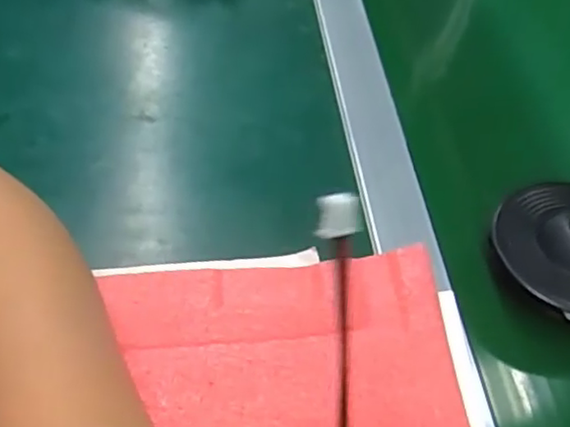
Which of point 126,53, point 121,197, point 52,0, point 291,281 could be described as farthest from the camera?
point 52,0

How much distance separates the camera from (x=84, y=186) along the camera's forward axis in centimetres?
40.7

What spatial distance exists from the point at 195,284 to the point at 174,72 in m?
0.201

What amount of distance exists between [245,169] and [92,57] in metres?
0.163

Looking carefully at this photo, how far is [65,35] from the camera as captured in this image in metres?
0.523

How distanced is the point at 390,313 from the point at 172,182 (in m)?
0.168

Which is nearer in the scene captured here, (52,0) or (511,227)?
(511,227)

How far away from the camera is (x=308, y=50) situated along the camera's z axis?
534mm

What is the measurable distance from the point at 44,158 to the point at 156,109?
0.085 meters

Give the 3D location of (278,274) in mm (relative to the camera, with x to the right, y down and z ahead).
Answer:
(-4, 35, 357)

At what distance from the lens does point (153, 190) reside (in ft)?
1.350

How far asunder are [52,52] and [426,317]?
35.1 centimetres

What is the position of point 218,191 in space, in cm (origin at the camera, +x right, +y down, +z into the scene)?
(-4.3, -1.2, 41.6)

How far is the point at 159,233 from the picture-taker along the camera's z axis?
0.389 metres

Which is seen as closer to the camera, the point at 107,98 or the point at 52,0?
the point at 107,98

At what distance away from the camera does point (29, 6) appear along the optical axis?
0.553m

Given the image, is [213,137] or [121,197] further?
[213,137]

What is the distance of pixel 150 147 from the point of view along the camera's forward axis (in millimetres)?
437

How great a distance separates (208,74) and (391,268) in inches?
8.92

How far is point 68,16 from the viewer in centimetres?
54.5

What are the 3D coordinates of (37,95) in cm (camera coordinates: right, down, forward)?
(-17.4, -8.1, 46.2)

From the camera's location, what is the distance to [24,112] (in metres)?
0.447

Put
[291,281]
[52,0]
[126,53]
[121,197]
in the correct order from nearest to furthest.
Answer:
[291,281] < [121,197] < [126,53] < [52,0]
